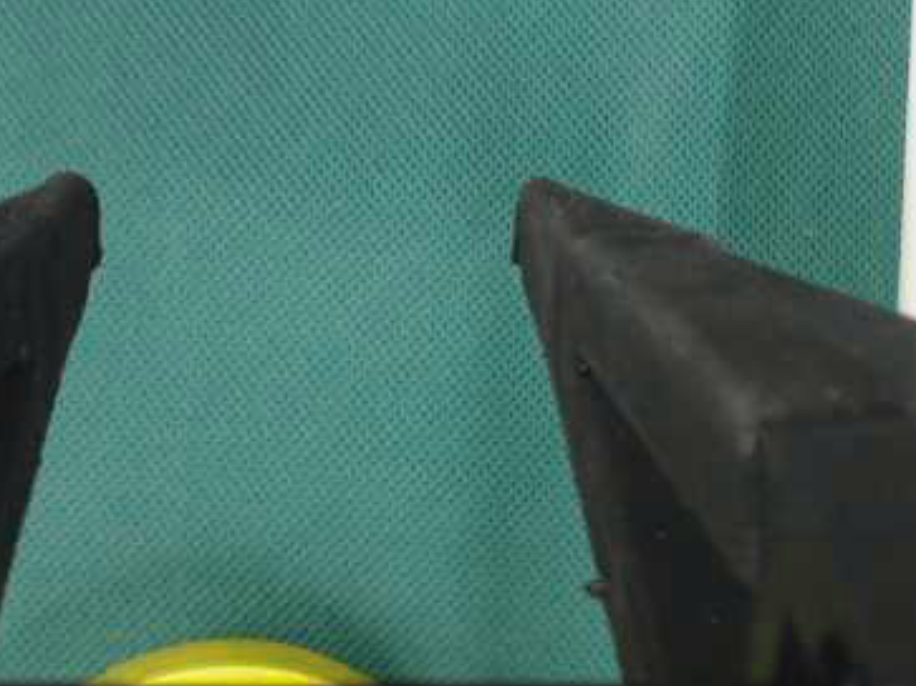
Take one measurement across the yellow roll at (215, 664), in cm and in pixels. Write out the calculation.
Real size ≈ 3.3 cm
Edges: (112, 664), (346, 664)
Size in pixels = 346 − 112 = 234 px
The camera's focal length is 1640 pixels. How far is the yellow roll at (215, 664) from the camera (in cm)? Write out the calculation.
Distance = focal length × real size / size in pixels = 1640 × 3.3 / 234 = 23.1 cm
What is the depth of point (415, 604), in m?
0.24
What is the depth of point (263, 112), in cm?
24.4
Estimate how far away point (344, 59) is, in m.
0.25
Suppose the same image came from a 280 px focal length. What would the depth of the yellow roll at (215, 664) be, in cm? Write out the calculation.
Distance = focal length × real size / size in pixels = 280 × 3.3 / 234 = 3.9 cm
